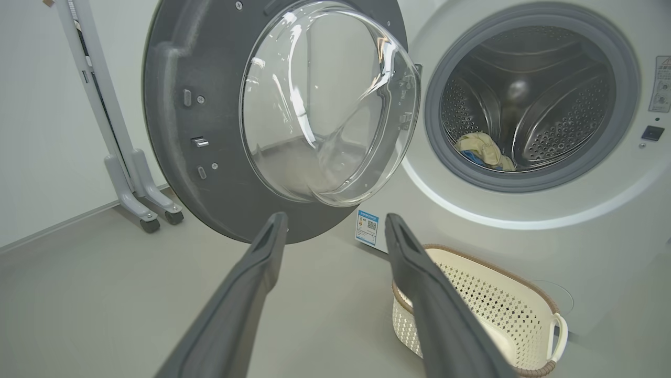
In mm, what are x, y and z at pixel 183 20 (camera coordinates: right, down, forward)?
(-141, -153, 233)

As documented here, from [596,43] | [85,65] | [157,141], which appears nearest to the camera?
[157,141]

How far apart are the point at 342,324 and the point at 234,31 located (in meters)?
0.59

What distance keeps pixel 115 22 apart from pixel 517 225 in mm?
1264

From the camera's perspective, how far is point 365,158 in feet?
1.54

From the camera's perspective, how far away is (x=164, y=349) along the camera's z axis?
51.9cm

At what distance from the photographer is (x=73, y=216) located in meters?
0.88

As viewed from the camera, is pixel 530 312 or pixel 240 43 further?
pixel 530 312

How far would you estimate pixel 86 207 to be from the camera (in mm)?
899

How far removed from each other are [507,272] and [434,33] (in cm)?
50.9

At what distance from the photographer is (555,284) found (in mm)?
516

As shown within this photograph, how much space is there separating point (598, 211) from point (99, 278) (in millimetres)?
1165

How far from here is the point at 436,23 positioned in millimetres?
466

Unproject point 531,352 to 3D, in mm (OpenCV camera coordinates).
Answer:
(377, 322, 469)

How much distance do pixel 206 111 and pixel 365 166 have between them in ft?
0.92

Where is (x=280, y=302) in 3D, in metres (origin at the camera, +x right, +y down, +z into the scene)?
(-0.135, 0.297, 0.636)

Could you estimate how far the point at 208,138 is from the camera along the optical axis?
0.28 meters

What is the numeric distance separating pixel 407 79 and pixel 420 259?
0.38 metres

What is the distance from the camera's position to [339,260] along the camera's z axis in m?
0.77

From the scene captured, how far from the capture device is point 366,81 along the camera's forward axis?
0.38m

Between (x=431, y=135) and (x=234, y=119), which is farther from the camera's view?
(x=431, y=135)

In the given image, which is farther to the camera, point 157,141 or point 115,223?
point 115,223

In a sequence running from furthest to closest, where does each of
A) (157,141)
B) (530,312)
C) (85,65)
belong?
(85,65)
(530,312)
(157,141)
